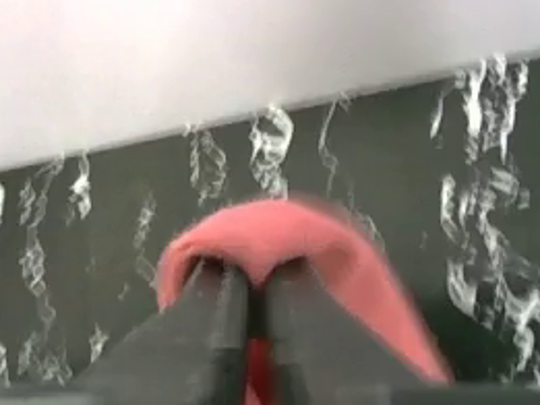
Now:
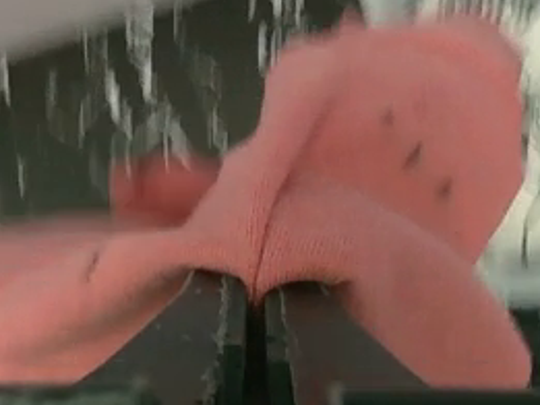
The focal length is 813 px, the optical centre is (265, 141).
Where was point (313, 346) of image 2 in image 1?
on the gripper
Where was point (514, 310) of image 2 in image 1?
out of view
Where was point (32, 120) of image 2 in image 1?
[116, 257]
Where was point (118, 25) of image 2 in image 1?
[242, 128]
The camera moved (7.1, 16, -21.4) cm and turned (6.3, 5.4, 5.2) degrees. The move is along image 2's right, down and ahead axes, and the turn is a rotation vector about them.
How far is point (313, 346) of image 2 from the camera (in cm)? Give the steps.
Same point in image 1: it moves with the camera, so can't triangulate
Depth ≈ 9.1 cm
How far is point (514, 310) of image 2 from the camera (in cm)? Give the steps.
Same point in image 1: out of view, so can't triangulate
Depth ≈ 57.4 cm
